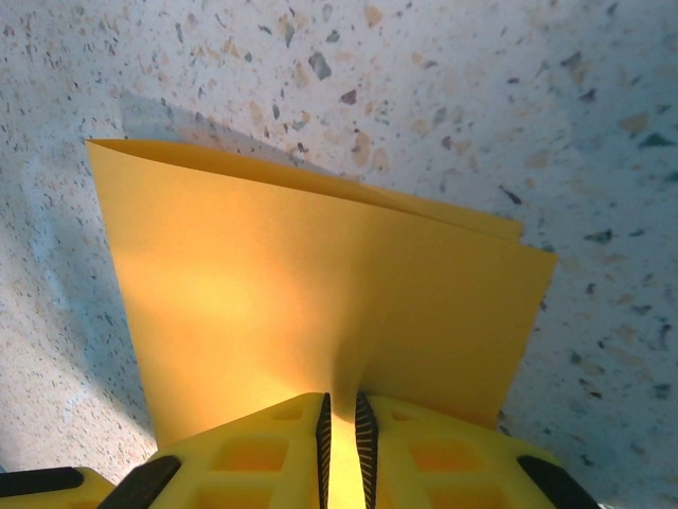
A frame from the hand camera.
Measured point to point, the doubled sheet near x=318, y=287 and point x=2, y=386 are 0.29 meters apart.
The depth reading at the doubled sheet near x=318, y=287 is 0.08 meters.
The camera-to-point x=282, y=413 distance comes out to 0.08 meters.
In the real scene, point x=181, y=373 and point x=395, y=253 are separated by 0.08 meters, point to point.
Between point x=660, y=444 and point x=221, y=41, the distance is 0.10 meters.
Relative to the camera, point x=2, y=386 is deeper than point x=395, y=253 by 0.19 meters.
